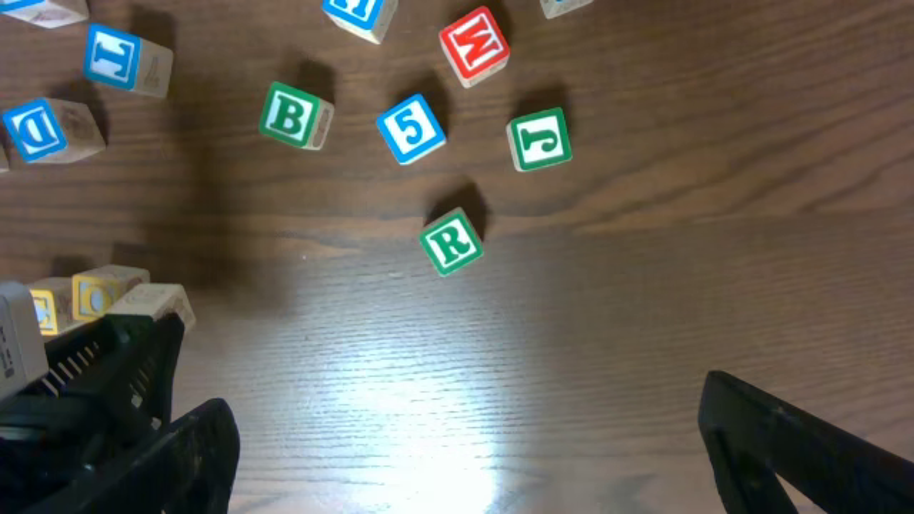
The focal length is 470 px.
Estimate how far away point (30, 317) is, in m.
0.18
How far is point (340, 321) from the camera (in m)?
0.32
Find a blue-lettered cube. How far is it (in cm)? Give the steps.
Position in the image: (407, 123)
Endpoints: (397, 106), (425, 154)
Apparent size = √((425 − 397)² + (154 − 106)²) = 56 px
Real size ≈ 3.1 cm
Distance from the camera = focal length × real size ÷ apparent size = 470 × 3.1 ÷ 56 = 26.0 cm
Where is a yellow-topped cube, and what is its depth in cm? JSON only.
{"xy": [103, 284], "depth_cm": 28.7}
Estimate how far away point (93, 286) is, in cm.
28.7
